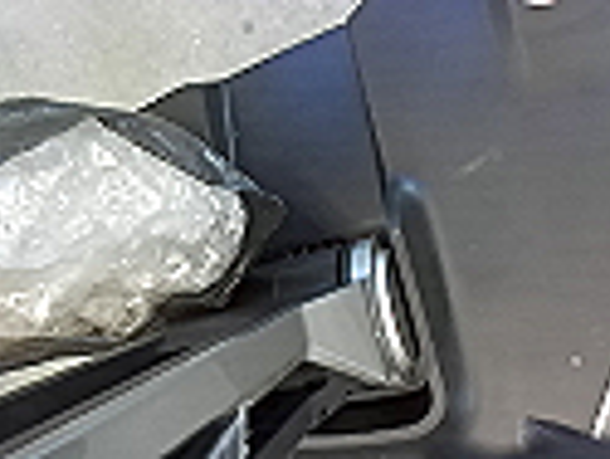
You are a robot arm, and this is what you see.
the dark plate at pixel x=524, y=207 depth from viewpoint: 34.3 centimeters
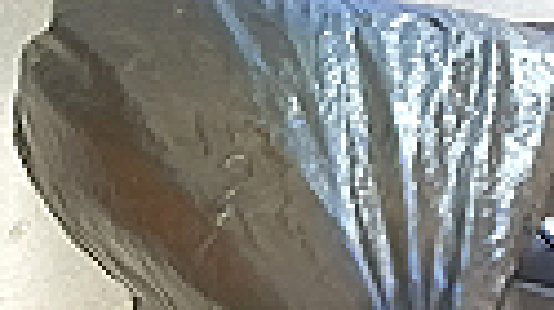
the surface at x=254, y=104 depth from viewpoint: 13.3 centimeters
